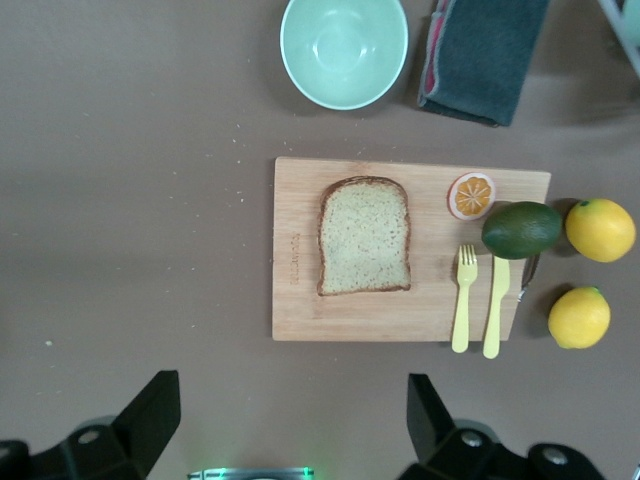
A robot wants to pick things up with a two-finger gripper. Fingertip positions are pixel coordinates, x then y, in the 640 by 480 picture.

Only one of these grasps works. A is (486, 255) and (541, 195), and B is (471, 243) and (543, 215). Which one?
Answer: A

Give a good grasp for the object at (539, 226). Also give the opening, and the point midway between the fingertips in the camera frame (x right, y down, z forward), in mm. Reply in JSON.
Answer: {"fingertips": [[508, 262], [535, 194]], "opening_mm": 85, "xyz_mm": [232, -14, 448]}

